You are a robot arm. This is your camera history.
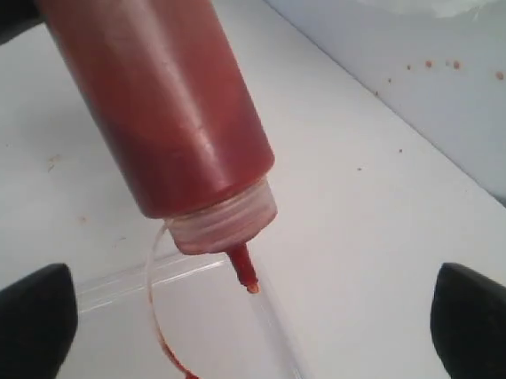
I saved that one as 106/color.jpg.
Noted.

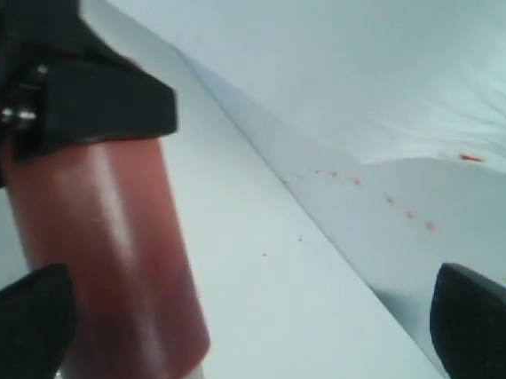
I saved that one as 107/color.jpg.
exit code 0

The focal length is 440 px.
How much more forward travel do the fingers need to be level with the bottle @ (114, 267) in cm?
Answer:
0.9
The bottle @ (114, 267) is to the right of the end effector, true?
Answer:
No
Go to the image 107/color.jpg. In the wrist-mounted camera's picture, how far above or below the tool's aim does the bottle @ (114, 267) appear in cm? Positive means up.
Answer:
1.1
